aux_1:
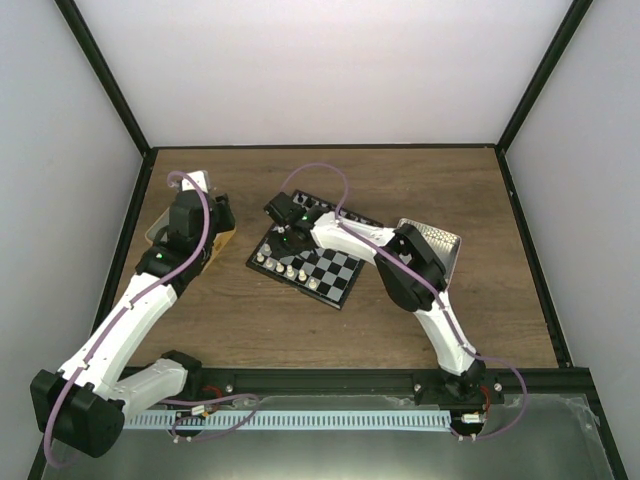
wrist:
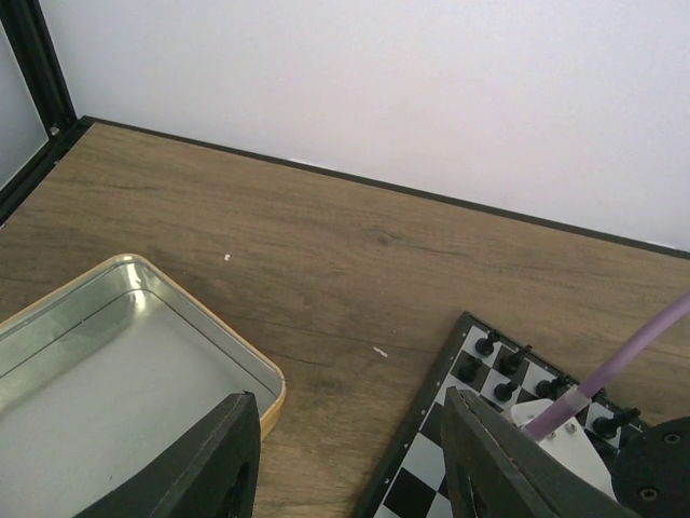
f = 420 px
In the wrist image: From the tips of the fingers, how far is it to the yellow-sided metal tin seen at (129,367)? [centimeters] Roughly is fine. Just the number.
31
